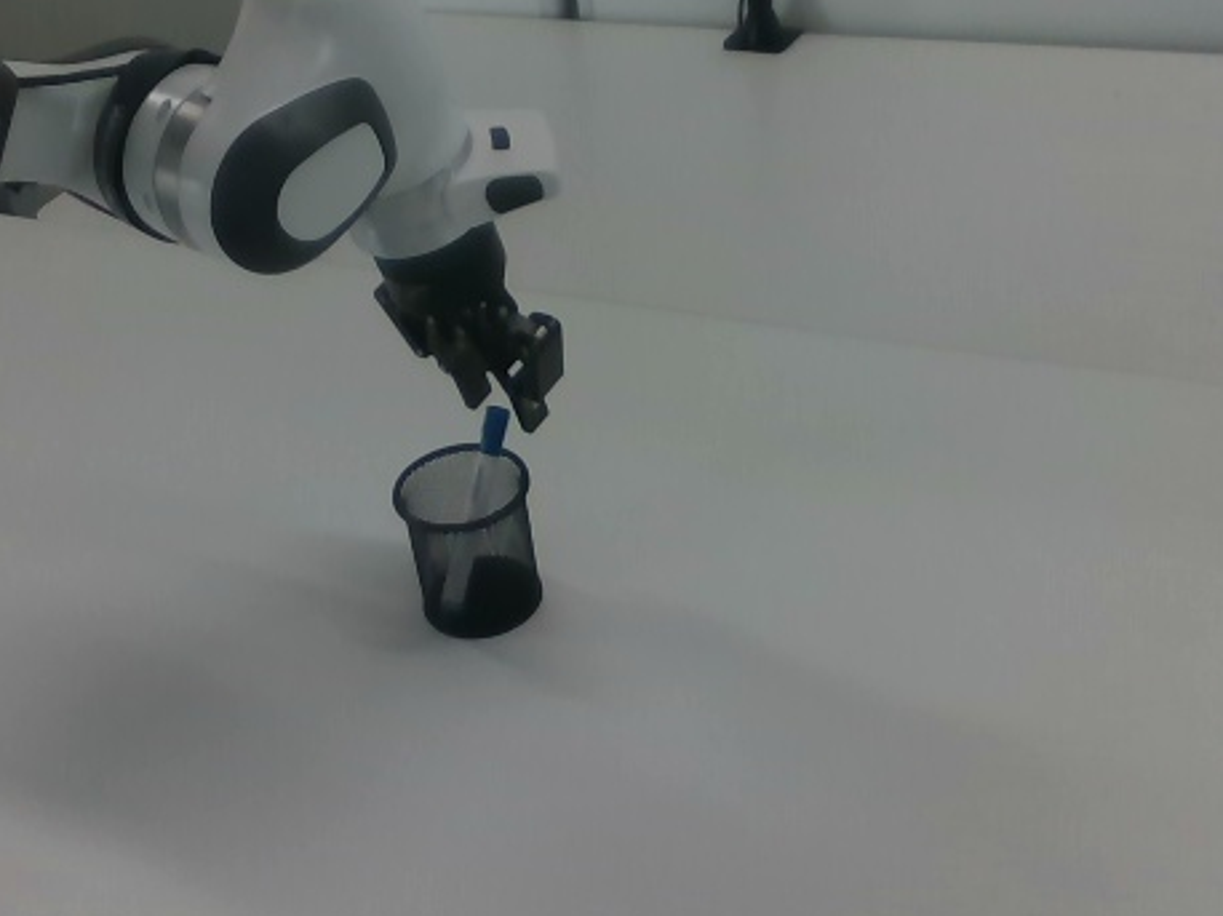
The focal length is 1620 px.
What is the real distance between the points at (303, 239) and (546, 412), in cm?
27.6
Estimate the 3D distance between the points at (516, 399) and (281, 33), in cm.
31.1
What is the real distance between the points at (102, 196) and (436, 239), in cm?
18.2
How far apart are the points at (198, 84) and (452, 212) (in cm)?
15.8
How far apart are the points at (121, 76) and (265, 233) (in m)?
0.127
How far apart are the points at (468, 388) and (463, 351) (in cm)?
2.8
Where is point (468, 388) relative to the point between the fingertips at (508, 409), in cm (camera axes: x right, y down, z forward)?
-2.6, -1.4, -0.2
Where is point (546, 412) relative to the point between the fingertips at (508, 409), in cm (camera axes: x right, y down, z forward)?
2.4, 0.1, -2.7
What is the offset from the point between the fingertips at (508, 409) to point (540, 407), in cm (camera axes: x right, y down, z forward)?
2.1, -0.2, -3.5
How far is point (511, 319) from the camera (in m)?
0.972
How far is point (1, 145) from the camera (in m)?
0.807
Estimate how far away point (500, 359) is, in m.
1.005
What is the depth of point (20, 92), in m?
0.809
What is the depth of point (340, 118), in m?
0.807
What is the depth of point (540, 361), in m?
0.974
